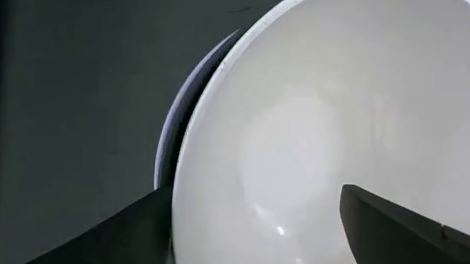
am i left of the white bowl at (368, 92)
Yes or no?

yes

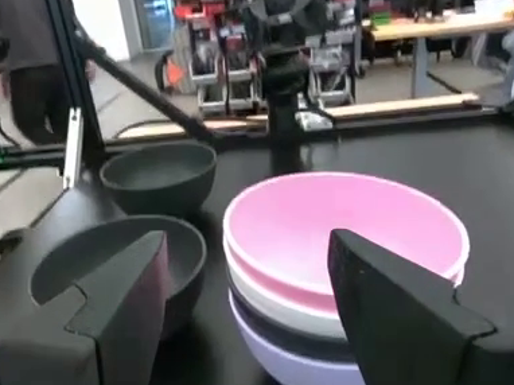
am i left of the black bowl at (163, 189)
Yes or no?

no

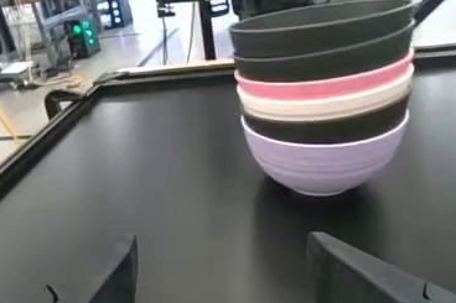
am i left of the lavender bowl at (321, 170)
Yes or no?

yes

